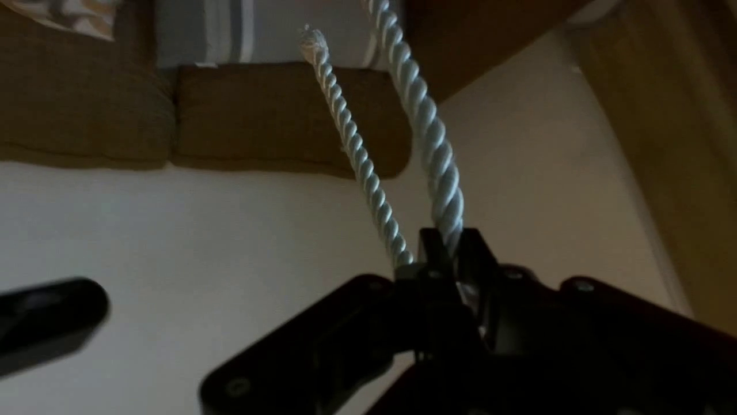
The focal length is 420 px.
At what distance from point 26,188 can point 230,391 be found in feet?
3.680

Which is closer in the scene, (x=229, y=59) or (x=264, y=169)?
(x=229, y=59)

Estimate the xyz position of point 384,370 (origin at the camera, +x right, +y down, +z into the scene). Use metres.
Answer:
(0.004, 0.046, 0.122)

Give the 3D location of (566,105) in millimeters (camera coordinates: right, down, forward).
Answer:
(533, -282, 1155)

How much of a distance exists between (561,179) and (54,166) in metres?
1.251

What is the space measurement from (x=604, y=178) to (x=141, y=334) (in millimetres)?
1234

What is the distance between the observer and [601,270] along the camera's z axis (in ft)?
3.853

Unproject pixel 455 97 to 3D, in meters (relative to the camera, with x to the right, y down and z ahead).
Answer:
(0.276, -0.367, 1.392)

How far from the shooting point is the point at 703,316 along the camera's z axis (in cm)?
96.9

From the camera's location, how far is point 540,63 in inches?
46.62

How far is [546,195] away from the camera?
1.250 metres

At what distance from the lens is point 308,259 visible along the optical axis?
121.6 centimetres

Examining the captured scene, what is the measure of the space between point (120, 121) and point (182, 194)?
0.253 metres

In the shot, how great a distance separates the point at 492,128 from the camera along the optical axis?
1326mm

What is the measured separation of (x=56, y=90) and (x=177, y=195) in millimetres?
351

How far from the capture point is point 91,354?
97.2 centimetres

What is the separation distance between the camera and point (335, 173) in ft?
4.072

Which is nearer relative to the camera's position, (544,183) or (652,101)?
(652,101)

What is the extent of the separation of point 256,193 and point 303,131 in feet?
0.736

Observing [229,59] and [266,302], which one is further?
[266,302]

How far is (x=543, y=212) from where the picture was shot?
4.148 ft
